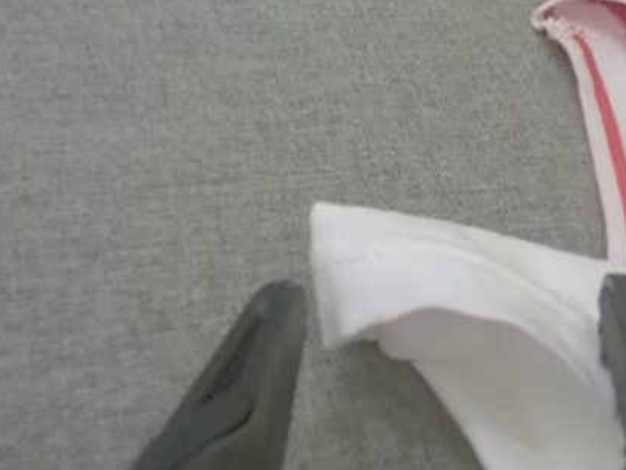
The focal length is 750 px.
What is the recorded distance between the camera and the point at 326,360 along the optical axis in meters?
0.123

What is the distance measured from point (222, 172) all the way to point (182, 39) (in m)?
0.038

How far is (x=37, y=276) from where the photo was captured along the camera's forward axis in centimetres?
12.7

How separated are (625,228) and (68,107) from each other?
109 millimetres

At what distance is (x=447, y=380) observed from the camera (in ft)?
0.376

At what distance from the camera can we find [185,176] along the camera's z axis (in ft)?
0.466

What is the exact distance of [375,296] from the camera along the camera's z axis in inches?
4.26

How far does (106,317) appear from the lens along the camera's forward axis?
124 millimetres

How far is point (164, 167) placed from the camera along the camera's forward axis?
142 mm

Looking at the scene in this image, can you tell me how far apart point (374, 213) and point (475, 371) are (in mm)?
29

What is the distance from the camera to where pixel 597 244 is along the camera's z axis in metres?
0.142

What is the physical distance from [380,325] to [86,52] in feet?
0.290

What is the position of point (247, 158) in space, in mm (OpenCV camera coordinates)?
(-12, -14, 146)

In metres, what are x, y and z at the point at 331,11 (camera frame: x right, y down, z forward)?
(0.005, -0.052, 0.177)

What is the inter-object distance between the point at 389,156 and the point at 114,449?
0.074 m

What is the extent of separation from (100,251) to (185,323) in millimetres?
20

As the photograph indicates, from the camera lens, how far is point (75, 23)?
163 millimetres

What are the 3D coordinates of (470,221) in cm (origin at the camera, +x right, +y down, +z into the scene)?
(3.1, -0.3, 14.3)
